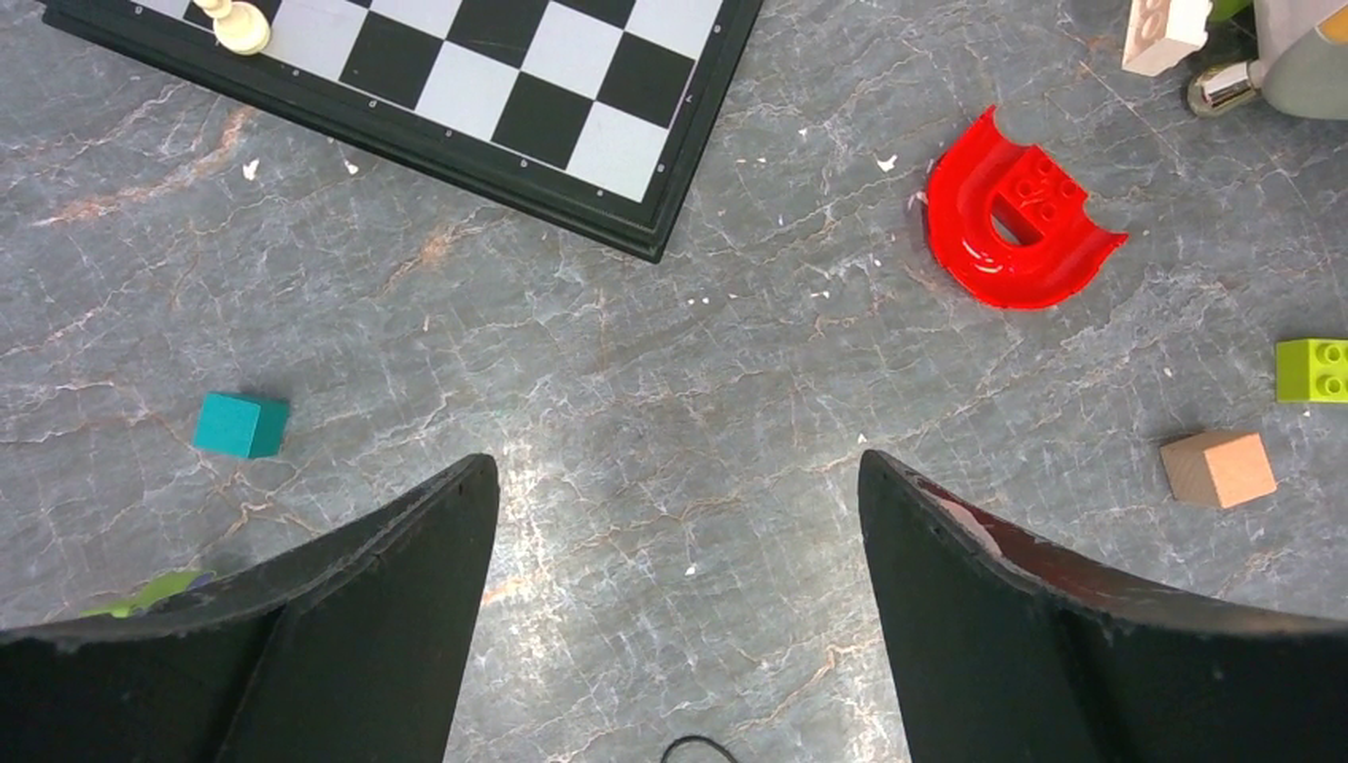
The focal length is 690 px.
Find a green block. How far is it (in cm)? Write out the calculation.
Position in the image: (1312, 358)
Opposite edges: (1312, 339), (1312, 401)
Size in the image = 401 − 339 = 62 px
Actual size ≈ 3.1 cm
Distance from the camera = focal length × actual size ÷ size in the image = 690 × 3.1 ÷ 62 = 34.5 cm
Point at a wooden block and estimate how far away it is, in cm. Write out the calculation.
Position in the image: (1220, 469)
Opposite edges: (1206, 433), (1230, 506)
Size in the image = √((1230 − 1206)² + (506 − 433)²) = 77 px
Actual size ≈ 3.6 cm
Distance from the camera = focal length × actual size ÷ size in the image = 690 × 3.6 ÷ 77 = 32.3 cm
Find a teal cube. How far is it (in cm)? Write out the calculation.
Position in the image: (240, 425)
Opposite edges: (236, 455), (246, 395)
Size in the image = √((246 − 236)² + (455 − 395)²) = 61 px
Actual size ≈ 2.6 cm
Distance from the camera = focal length × actual size ÷ size in the image = 690 × 2.6 ÷ 61 = 29.4 cm
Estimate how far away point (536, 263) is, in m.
0.34
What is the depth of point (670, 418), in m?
0.34
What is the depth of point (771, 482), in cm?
34.0
